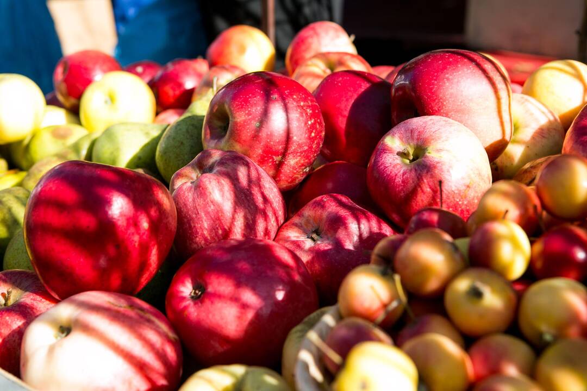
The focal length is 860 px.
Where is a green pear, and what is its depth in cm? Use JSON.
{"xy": [180, 142], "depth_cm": 64.7}
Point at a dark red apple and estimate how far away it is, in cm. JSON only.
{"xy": [239, 302], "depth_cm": 48.9}
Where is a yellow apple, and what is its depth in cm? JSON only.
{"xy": [116, 101], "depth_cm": 77.3}
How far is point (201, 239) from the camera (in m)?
0.547
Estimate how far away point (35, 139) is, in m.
0.772
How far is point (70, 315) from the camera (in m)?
0.475
